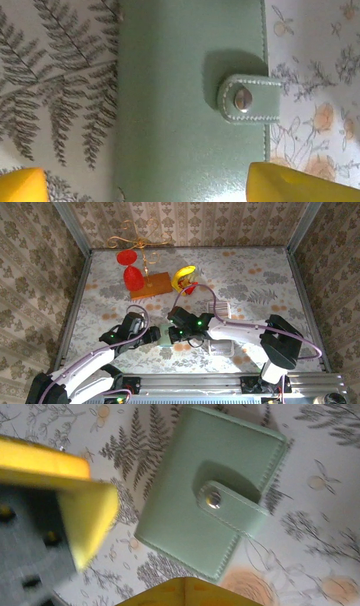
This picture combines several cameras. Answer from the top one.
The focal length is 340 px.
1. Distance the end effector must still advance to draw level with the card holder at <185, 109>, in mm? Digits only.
46
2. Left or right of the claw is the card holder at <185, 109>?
right
